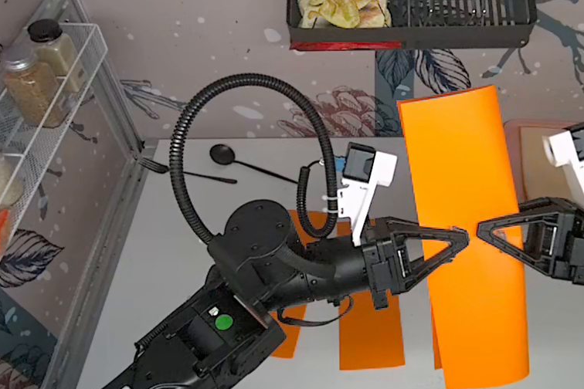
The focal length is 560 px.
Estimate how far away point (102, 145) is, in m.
1.16
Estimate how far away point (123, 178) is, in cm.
123.2
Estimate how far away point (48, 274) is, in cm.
96.9
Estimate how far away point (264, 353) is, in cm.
51.0
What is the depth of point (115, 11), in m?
1.03
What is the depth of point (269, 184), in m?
1.16
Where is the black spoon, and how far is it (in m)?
(221, 154), 1.189 m
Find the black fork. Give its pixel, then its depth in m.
(155, 166), 1.200 m
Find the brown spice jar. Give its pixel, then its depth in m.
(32, 88), 0.763 m
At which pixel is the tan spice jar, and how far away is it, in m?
(53, 46), 0.815 m
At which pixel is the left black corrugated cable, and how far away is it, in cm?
(176, 130), 42.0 cm
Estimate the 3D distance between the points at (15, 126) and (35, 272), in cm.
25.5
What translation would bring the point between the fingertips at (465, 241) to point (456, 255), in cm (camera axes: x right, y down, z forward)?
-0.9, 1.3, 0.3
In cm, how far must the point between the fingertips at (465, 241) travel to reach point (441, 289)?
5.4
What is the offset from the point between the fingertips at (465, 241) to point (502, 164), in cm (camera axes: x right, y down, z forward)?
3.2, -7.6, -1.8
